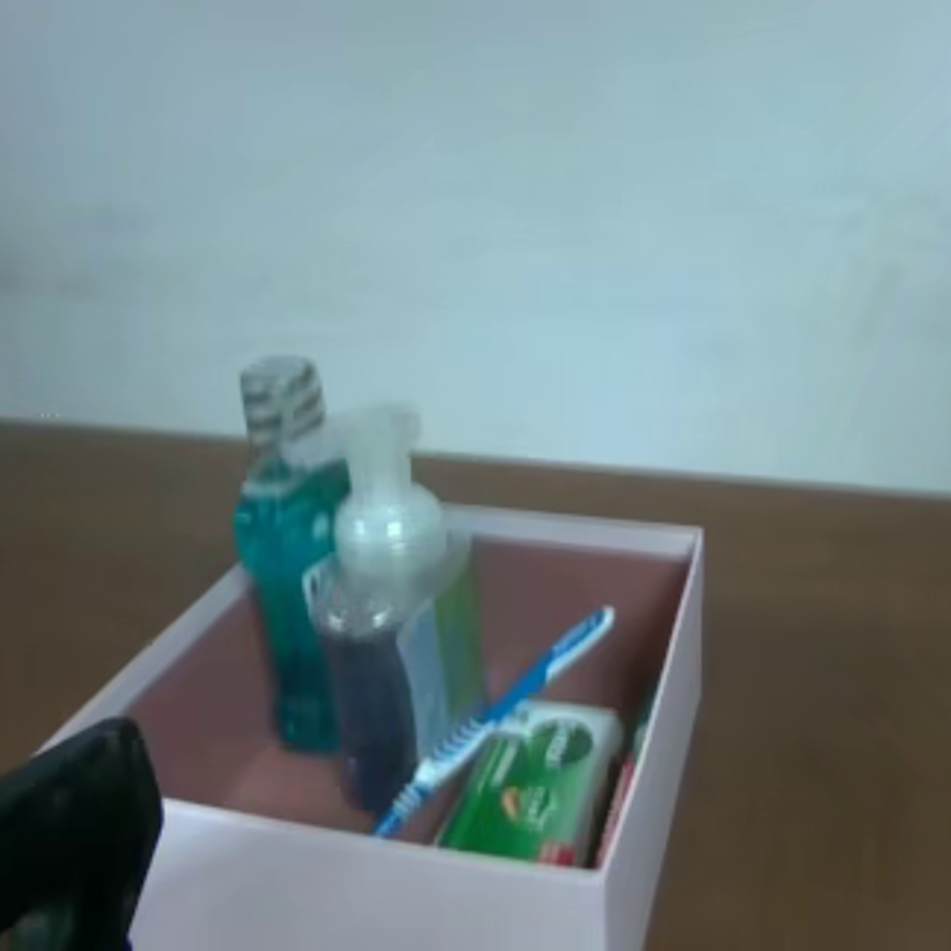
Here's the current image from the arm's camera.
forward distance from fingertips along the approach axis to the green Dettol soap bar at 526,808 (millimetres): 200
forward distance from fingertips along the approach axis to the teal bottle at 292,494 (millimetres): 266
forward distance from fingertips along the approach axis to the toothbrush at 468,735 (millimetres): 242
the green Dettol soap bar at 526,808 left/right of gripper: left
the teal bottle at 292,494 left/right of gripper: left
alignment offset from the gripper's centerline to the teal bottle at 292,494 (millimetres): left: 132, then down: 117
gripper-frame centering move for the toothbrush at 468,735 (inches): left: 2.5, then down: 8.7
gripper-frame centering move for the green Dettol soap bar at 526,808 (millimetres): left: 35, then down: 219
